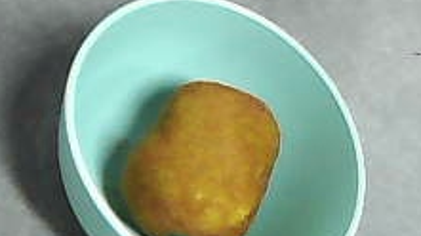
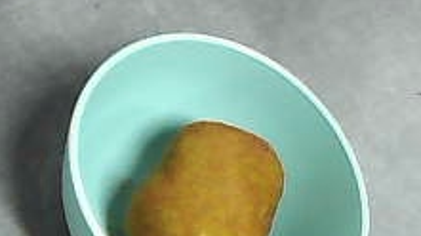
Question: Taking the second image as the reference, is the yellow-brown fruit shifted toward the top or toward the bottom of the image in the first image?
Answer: Toward the top.

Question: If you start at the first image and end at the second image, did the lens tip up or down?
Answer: Up.

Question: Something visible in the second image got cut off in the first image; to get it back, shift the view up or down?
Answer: Up.

